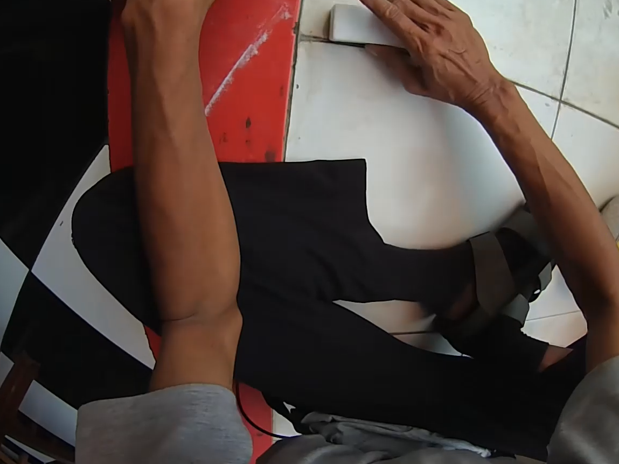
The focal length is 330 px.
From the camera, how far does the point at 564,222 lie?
0.241 meters

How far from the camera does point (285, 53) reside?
0.930ft

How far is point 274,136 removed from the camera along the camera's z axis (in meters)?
0.325

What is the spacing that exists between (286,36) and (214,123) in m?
0.111

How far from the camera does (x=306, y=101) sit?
322 mm

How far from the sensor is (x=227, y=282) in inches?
9.99

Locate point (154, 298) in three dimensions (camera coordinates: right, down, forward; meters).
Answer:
(-0.120, 0.052, 0.235)

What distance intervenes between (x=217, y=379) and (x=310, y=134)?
9.92 inches

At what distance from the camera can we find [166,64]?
5.93 inches

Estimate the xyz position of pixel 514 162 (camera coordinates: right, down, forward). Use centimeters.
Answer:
(19.3, -6.5, 26.5)

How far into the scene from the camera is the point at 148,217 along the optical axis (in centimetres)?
20.4

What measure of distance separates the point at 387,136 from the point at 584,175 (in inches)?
13.31

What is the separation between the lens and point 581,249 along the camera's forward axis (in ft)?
0.759

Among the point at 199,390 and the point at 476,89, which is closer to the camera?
the point at 199,390

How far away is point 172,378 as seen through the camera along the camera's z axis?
7.88 inches

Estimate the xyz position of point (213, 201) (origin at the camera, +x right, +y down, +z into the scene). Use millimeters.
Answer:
(-65, -20, 217)

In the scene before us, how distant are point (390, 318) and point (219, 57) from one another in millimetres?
407

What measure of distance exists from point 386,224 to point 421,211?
47mm

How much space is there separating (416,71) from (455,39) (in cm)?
5.2
